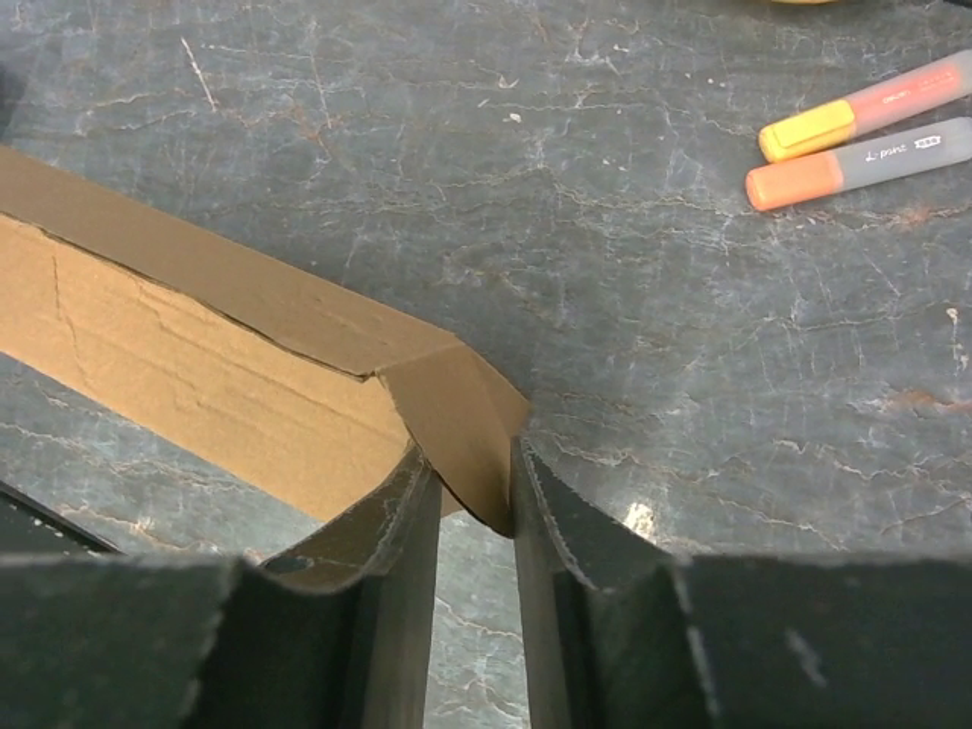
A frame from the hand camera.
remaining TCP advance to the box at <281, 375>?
approx. 2.7 cm
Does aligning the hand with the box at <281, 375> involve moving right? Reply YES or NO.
NO
